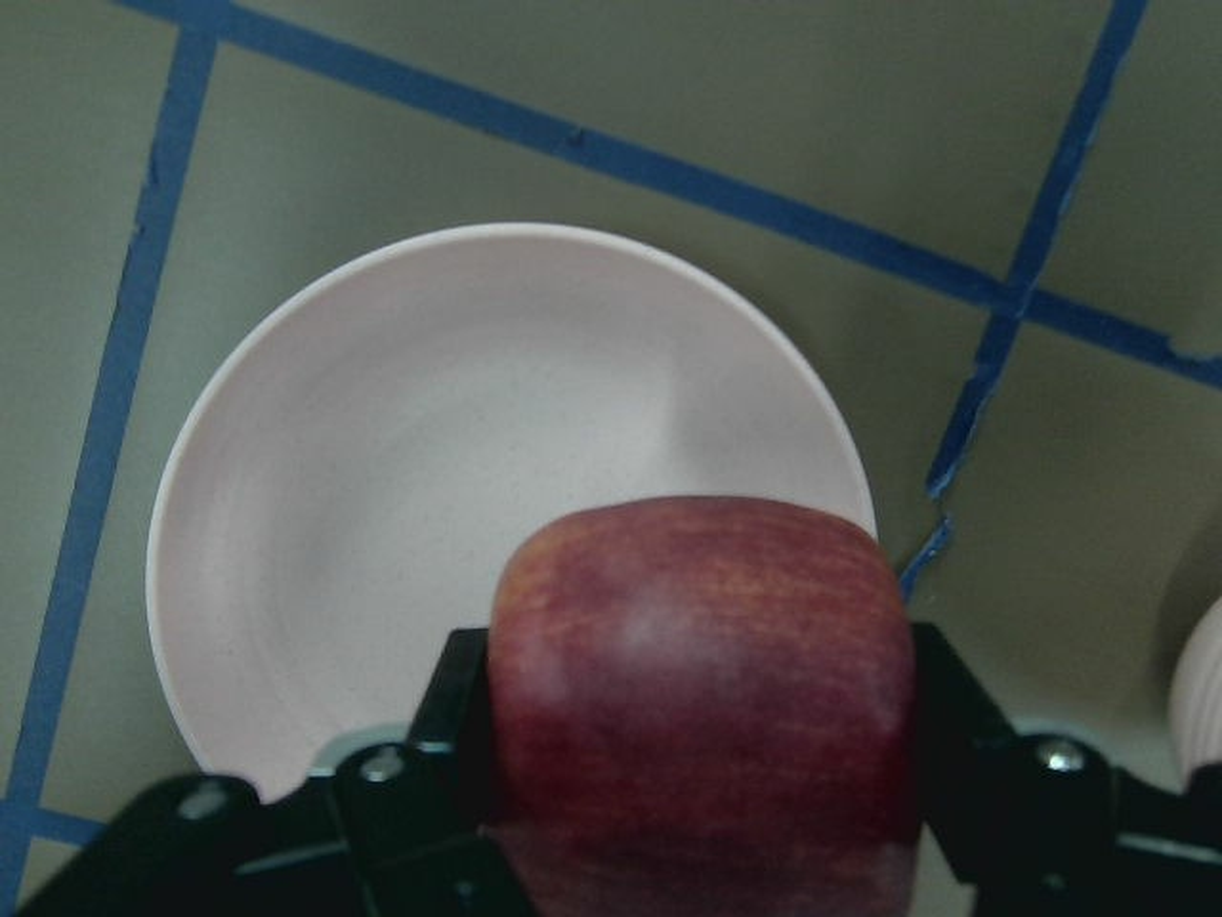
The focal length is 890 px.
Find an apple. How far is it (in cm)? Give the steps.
Location: (701, 667)
Edge pixels: (491, 706), (913, 706)
Span in pixels = 913 - 491 = 422 px
Real span ≈ 6.1 cm
Distance = focal length * real span / span in pixels = 890 * 6.1 / 422 = 12.9 cm
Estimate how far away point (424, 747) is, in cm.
11.2
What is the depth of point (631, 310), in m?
0.244
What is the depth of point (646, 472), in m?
0.263
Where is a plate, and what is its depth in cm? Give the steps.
Location: (472, 383)
Edge pixels: (147, 604), (771, 325)
Span in pixels = sqrt((771 - 147)^2 + (604 - 325)^2) = 684 px
Real span ≈ 17.8 cm
Distance = focal length * real span / span in pixels = 890 * 17.8 / 684 = 23.2 cm
